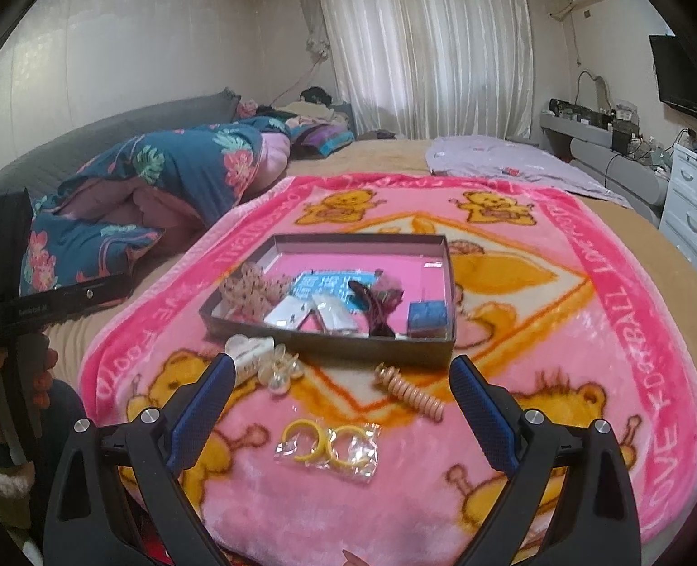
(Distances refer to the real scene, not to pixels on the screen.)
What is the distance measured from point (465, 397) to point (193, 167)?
0.70 meters

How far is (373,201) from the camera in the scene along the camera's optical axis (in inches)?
26.36

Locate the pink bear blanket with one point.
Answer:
[616,329]

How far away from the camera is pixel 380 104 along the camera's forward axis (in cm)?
237.7

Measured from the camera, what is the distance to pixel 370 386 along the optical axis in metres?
0.25

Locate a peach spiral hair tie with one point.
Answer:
(410, 392)

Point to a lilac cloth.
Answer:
[516, 165]

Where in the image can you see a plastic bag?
(328, 444)

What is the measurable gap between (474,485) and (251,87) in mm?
3056

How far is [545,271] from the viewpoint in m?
0.36

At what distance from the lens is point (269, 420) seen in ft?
0.75

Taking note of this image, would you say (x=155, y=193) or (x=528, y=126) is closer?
(x=155, y=193)

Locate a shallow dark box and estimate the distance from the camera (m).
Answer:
(326, 342), 0.273 m

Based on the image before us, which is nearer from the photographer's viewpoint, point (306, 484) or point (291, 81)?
point (306, 484)

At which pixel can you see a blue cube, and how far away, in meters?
(427, 316), 0.286 meters

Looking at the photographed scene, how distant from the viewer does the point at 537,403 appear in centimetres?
19.8

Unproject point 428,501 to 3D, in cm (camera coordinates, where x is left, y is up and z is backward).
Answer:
(-6.2, -16.6, -15.6)

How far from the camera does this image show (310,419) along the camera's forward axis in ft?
0.75

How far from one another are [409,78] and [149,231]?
104.28 inches

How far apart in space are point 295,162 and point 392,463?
1417mm

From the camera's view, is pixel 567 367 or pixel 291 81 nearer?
pixel 567 367

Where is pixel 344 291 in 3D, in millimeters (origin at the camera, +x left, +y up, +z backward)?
(6, -12, -380)

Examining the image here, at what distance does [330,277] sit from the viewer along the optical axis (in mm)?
413
